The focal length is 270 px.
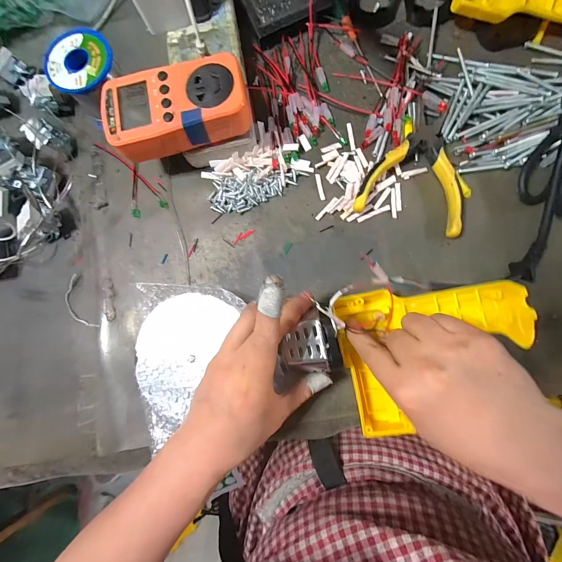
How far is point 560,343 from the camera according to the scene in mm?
250

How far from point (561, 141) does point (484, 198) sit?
80 mm

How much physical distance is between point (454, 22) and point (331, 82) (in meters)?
0.140

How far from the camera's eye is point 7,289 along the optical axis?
0.990 ft

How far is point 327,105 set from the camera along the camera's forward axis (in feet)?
0.958

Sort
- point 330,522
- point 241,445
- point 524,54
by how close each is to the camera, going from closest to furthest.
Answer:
point 241,445, point 330,522, point 524,54

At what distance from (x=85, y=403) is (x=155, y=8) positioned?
1.310ft

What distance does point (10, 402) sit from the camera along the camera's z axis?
28.2 cm

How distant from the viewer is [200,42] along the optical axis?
238 mm

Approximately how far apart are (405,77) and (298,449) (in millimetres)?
430

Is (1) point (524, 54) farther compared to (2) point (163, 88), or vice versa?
(1) point (524, 54)

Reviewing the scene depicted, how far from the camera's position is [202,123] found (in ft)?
0.774

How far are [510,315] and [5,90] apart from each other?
588mm

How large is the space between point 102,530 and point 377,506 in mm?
217

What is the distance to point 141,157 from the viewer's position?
0.839 ft

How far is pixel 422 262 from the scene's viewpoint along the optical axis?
0.264 metres

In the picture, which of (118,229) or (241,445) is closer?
(241,445)

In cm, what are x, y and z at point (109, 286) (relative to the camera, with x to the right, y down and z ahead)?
(-18.2, 0.5, 28.8)

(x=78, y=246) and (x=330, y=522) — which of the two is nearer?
(x=330, y=522)

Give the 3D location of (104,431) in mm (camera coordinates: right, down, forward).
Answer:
(-170, 145, 261)

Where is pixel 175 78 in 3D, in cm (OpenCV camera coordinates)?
(-9.2, -17.6, 23.7)

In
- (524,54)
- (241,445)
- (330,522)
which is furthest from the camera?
(524,54)

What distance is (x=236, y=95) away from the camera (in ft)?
0.754
